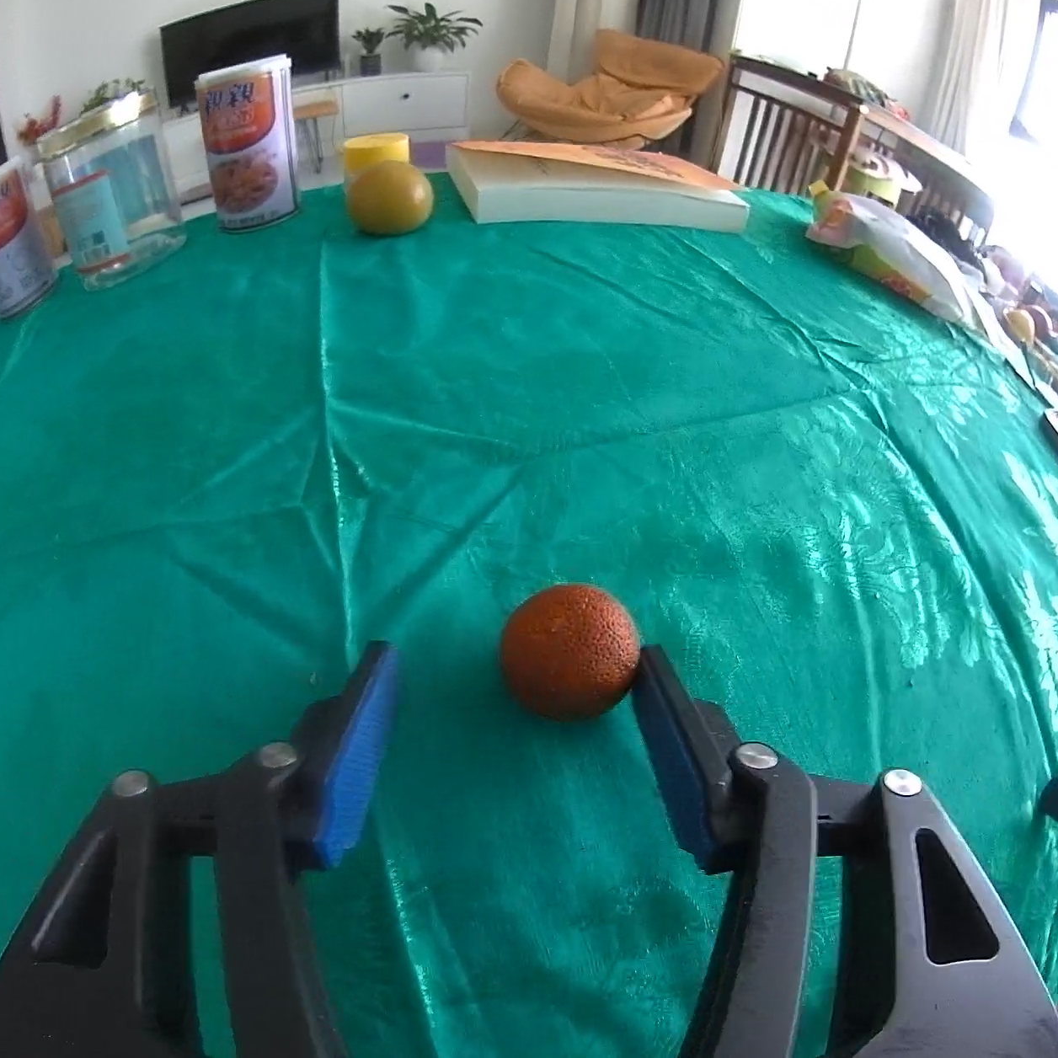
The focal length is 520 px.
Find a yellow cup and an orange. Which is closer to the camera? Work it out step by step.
Yellow cup: at (366, 151), depth ≈ 27.0 cm
Orange: at (568, 645), depth ≈ 10.8 cm
Depths: 10.8 < 27.0
Closer to the camera: orange
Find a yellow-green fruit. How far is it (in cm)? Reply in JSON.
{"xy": [390, 200], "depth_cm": 25.3}
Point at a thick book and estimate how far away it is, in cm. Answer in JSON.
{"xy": [507, 181], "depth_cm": 28.2}
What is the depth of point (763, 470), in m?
0.179
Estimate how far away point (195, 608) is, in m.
0.131
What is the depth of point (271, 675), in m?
0.123
